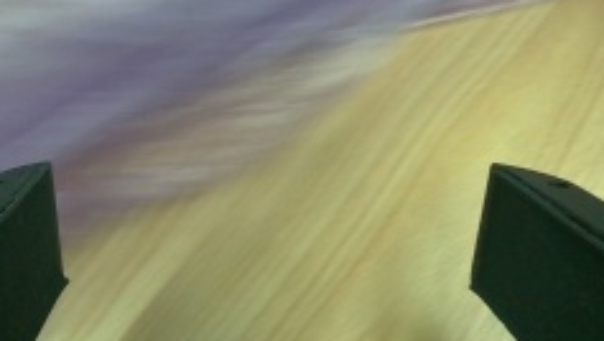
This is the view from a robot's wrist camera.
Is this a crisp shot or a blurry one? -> Blurry, with strong motion streaks
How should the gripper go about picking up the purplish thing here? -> Let the camera settle until the view is sharp, then close the jaws gently, since its shape is too blurred to judge now.
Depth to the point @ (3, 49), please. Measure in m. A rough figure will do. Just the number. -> 0.15
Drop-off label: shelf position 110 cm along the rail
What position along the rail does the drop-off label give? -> 110 cm
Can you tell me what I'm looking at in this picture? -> Two dark gripper fingers frame a motion-blurred view of a yellowish, wood-like surface with a streaky purple and whitish area at the upper left.
